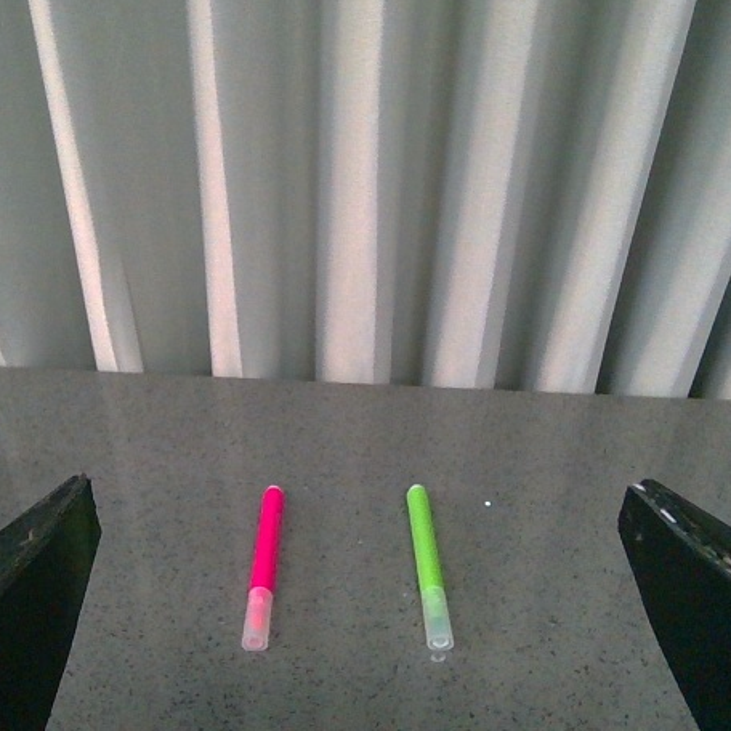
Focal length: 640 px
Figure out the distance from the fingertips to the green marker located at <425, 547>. roughly 36.2 centimeters
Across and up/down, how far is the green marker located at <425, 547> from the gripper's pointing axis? Go 8.0 centimeters to the right and 26.3 centimeters down.
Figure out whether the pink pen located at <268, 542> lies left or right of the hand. Left, I think.
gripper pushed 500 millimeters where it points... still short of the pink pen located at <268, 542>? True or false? False
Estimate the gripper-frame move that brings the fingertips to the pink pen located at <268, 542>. The fingertips will meet the pink pen located at <268, 542> after a gripper-frame move of 2.8 centimeters to the left, 26.3 centimeters down and 24.0 centimeters forward.
